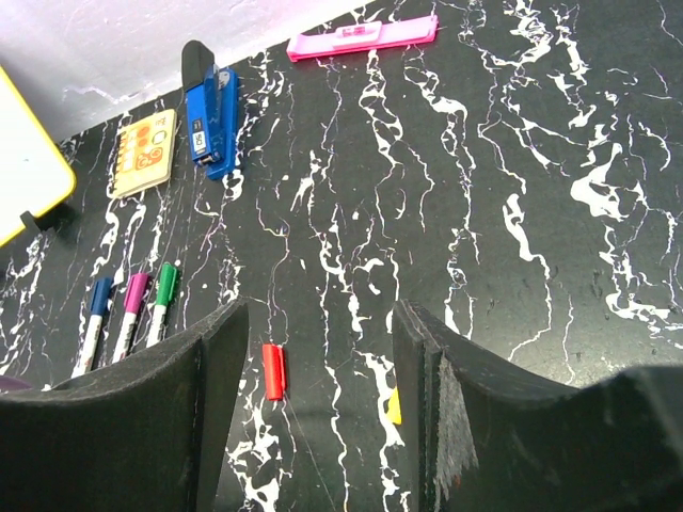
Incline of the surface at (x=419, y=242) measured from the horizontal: 0°
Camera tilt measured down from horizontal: 57°
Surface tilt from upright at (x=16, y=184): 59°
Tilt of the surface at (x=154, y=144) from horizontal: 4°
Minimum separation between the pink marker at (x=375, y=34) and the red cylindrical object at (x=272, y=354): 29.5cm
